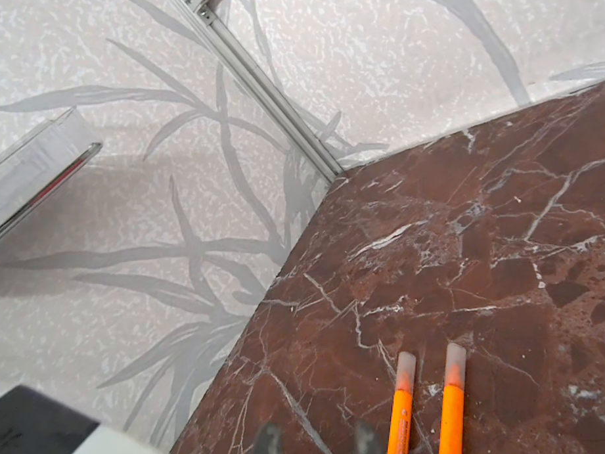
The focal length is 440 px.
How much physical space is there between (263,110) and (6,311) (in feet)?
1.63

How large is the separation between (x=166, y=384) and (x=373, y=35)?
1.880 feet

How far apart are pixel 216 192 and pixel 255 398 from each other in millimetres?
336

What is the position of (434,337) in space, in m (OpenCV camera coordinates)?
(0.121, 0.093, 0.412)

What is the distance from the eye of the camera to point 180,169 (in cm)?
72.8

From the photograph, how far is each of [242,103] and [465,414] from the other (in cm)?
62.3

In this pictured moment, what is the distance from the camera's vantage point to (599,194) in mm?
381

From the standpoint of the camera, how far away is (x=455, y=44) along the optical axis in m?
0.58

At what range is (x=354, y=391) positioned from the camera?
0.44m

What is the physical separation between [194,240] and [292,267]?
6.54 inches

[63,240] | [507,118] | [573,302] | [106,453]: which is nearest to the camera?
[106,453]

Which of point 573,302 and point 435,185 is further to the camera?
point 435,185

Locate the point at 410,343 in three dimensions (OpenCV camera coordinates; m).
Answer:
(0.102, 0.102, 0.427)

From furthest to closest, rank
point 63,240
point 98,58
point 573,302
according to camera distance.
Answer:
point 98,58 > point 63,240 > point 573,302

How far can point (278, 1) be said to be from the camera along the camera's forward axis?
0.67 meters

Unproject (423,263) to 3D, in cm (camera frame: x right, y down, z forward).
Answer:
(13.3, 3.7, 49.3)

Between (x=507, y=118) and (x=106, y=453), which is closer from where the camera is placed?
(x=106, y=453)

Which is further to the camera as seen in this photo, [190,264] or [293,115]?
[293,115]

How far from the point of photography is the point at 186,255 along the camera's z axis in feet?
2.36

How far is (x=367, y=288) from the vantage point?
0.54 meters

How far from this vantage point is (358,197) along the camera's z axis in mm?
715

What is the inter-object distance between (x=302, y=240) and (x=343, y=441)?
38.6cm

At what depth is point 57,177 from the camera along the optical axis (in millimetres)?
528
